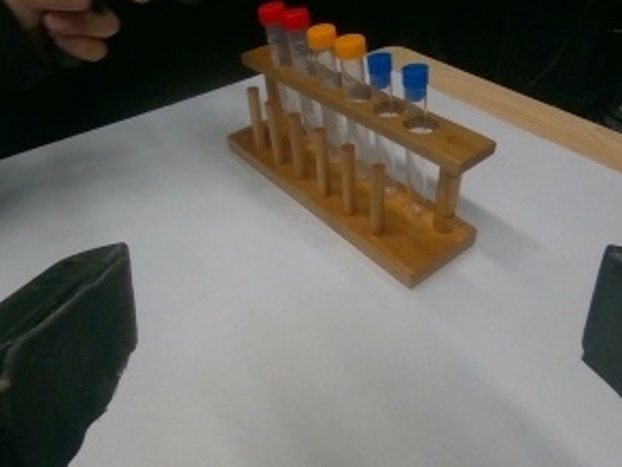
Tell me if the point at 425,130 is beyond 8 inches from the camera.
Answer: Yes
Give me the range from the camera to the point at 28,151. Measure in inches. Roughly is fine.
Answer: 19 inches or so.
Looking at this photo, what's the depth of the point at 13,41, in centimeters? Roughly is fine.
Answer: I'd say 33 centimeters.
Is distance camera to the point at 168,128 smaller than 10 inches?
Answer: No
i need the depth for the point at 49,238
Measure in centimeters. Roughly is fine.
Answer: It's roughly 37 centimeters from the lens.
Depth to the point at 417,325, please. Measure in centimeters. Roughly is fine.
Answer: Roughly 29 centimeters from the viewpoint.
